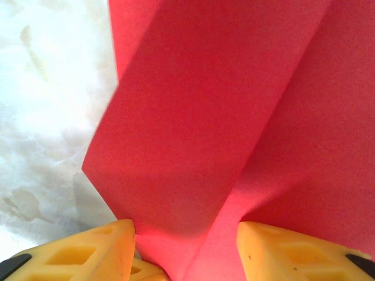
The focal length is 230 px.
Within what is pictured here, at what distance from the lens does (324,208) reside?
0.242 ft

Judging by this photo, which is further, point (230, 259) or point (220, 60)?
point (230, 259)

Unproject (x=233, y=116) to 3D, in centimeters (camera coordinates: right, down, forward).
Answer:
(1.4, -0.8, 7.2)

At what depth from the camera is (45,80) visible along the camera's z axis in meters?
0.094

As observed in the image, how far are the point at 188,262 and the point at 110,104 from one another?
81 mm

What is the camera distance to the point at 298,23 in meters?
0.056

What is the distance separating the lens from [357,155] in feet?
0.208

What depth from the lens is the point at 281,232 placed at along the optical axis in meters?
0.077

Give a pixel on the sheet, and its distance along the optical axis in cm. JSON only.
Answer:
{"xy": [193, 116], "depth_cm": 7.6}

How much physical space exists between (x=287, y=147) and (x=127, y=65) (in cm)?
5.8

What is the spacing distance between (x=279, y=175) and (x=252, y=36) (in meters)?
0.043

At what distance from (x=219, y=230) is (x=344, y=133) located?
5.8cm

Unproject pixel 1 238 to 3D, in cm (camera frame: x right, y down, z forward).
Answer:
(-15.2, 7.8, 18.7)

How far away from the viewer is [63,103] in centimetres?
9.6

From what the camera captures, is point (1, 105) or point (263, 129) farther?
point (1, 105)

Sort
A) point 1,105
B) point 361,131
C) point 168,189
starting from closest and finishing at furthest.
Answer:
point 361,131, point 168,189, point 1,105

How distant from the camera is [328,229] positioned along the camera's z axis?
7.6 centimetres

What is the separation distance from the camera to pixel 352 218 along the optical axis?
72 millimetres
